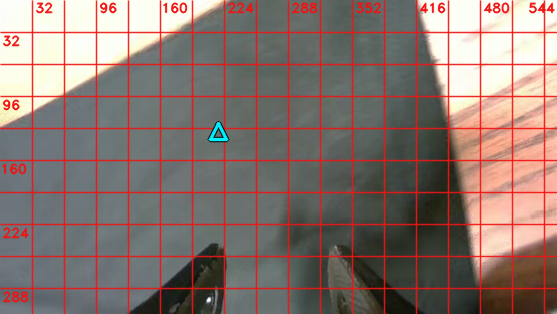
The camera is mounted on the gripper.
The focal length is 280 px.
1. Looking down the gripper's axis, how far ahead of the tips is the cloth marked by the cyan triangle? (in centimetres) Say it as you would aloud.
seven centimetres
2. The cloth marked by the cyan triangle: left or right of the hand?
left
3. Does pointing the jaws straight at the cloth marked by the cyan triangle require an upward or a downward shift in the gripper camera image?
up
